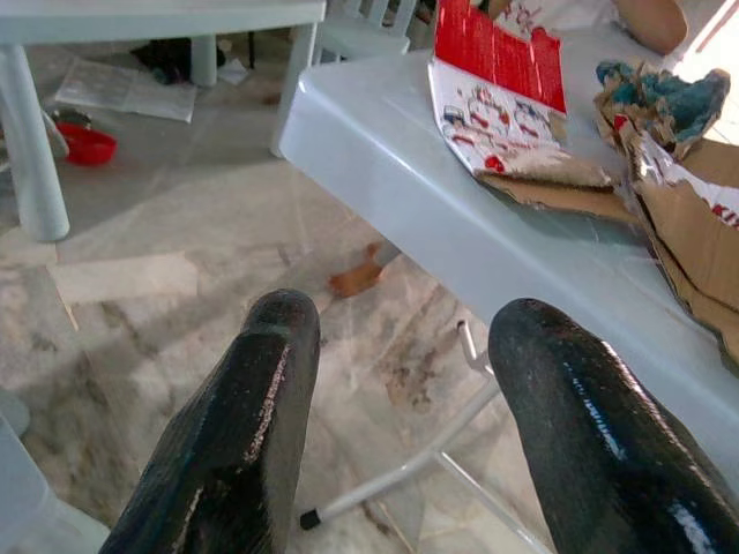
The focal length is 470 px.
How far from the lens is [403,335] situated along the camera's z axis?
1.057 metres

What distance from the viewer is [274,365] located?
68mm

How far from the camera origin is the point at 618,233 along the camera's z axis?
0.730ft

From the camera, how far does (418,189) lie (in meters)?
0.205

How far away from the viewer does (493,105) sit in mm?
255

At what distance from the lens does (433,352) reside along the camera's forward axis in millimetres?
1051

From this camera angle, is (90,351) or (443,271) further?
(90,351)

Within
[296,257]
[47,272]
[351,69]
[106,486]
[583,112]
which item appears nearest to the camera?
[351,69]

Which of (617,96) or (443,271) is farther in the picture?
(617,96)

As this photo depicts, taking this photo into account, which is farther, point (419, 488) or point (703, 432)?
point (419, 488)

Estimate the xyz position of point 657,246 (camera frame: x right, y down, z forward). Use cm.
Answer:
(12.9, -1.3, 21.2)

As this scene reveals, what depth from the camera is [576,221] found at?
0.719 ft

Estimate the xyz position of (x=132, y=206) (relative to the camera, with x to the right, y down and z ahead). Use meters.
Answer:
(-0.556, -0.157, 1.070)

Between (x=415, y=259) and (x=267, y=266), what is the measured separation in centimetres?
89.2

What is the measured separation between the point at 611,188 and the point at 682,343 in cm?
8.7

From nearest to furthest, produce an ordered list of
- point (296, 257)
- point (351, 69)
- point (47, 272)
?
point (351, 69)
point (47, 272)
point (296, 257)

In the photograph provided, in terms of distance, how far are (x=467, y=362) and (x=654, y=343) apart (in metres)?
0.907

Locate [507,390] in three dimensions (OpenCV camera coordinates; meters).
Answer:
(0.028, 0.024, 0.097)

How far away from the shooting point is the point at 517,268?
191mm

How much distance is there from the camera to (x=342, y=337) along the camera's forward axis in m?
1.004

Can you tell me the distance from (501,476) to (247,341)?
37.80 inches

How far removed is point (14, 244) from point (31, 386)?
0.317 metres

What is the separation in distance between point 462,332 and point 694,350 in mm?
931
